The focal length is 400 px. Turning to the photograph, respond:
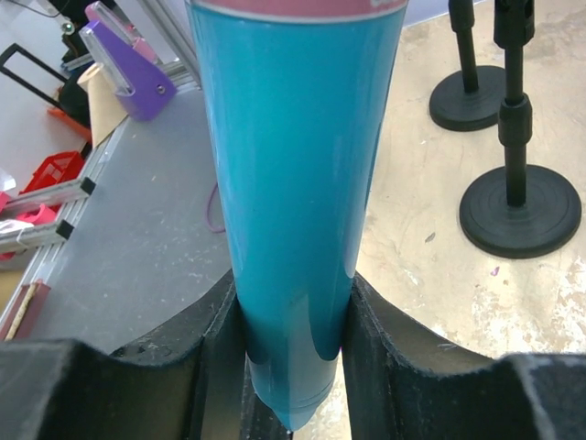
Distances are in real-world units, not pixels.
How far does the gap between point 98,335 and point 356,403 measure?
1.834 ft

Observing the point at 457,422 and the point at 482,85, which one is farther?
the point at 482,85

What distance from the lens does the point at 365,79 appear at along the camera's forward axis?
0.07 metres

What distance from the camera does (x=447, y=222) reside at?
1.419 ft

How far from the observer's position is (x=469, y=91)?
0.50 meters

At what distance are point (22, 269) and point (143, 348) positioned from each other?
0.94 meters

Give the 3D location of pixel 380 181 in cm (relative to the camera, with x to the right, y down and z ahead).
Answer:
(11.2, -5.0, 50.7)

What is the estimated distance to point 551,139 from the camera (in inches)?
17.10

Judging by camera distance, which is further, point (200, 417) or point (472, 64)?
point (472, 64)

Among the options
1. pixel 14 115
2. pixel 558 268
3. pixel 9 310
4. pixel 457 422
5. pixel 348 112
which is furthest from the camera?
pixel 14 115

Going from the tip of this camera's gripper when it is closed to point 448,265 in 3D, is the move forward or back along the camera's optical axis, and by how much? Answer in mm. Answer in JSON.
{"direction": "forward", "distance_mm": 255}

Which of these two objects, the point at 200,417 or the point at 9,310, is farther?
the point at 9,310

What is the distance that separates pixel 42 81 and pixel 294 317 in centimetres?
260.2

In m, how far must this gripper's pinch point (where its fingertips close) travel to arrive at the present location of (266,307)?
0.05

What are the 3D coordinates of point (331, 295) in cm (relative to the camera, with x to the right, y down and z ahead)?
(1.0, 1.9, 10.1)

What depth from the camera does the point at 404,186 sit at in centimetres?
48.7

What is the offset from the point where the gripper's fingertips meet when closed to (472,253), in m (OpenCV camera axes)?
(0.182, 0.006, 0.252)

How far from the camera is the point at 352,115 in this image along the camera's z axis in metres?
0.07

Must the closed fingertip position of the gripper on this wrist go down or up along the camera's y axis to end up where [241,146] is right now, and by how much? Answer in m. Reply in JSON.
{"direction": "up", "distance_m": 0.042}

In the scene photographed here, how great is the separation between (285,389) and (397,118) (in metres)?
0.50

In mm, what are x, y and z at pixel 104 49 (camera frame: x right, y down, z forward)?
(-376, -340, 799)

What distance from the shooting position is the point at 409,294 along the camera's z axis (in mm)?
404

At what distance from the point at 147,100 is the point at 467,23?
0.68m

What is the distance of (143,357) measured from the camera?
0.07 metres

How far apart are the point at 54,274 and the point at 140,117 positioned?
38.9 cm

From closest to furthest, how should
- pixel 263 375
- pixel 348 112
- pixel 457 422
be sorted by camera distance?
pixel 457 422 → pixel 348 112 → pixel 263 375

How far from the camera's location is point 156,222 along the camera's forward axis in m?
0.66
